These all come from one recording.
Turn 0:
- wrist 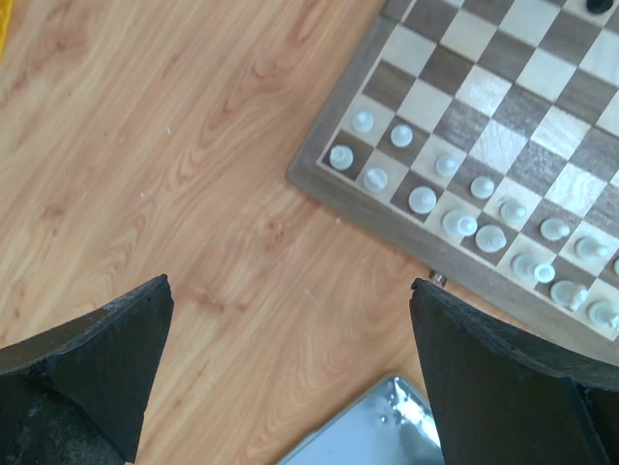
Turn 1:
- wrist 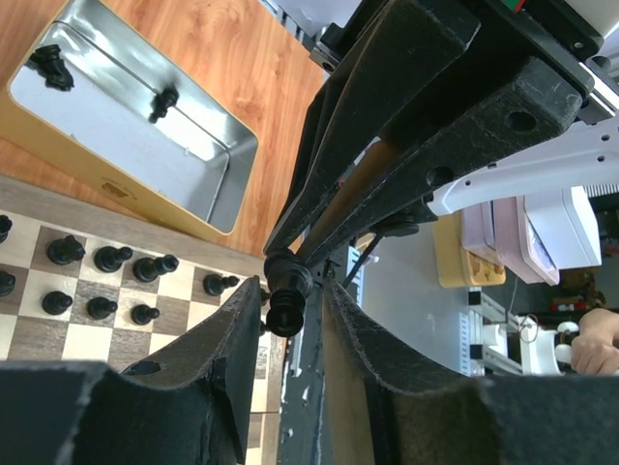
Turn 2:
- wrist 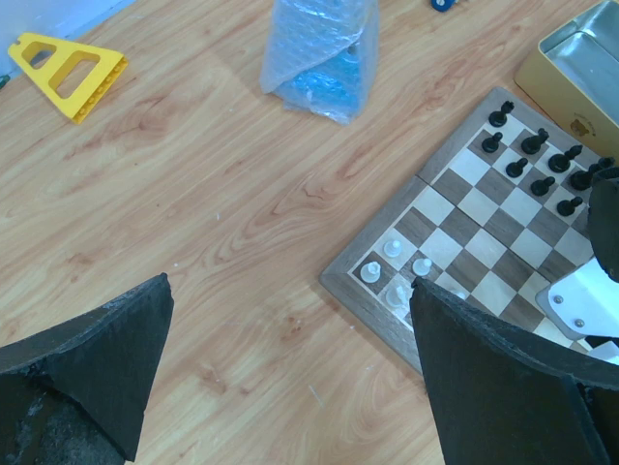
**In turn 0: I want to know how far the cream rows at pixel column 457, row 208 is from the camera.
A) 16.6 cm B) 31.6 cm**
B

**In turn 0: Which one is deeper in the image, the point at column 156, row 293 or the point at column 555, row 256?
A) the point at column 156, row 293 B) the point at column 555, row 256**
B

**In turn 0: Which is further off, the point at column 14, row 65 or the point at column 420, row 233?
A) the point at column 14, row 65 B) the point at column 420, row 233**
A

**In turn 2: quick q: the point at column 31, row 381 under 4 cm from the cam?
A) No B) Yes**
A

